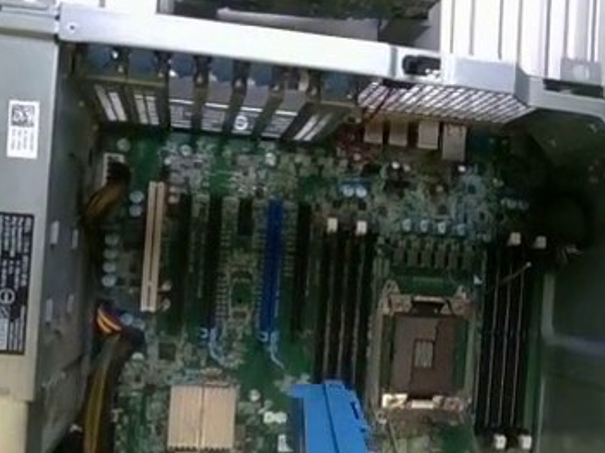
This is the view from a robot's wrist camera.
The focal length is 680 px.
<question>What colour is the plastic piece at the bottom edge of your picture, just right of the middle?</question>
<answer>The plastic piece is blue.</answer>
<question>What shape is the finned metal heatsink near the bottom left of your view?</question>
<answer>Roughly square</answer>
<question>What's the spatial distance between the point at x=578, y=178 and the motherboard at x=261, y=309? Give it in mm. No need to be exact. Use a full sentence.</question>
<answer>The estimated distance from the motherboard at x=261, y=309 to the point at x=578, y=178 is 239 millimeters.</answer>
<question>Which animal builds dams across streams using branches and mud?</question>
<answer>A beaver</answer>
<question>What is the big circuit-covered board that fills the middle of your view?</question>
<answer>It is a computer motherboard.</answer>
